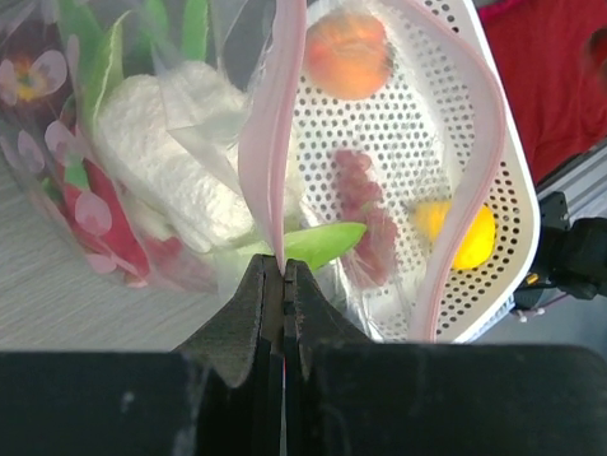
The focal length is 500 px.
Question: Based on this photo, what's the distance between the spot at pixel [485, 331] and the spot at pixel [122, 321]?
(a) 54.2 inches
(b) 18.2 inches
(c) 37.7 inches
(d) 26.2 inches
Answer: b

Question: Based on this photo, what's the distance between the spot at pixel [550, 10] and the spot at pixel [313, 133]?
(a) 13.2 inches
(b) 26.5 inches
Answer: a

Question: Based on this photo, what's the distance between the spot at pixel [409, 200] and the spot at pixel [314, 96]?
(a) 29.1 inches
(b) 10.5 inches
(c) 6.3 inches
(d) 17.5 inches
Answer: c

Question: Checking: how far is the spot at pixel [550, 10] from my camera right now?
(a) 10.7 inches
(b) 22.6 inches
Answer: b

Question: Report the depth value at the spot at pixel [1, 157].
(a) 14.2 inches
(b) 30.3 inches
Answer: a

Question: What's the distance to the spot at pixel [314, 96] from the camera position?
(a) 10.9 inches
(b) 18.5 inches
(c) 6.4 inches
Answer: b

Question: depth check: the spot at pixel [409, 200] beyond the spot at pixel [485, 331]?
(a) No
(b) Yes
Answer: a

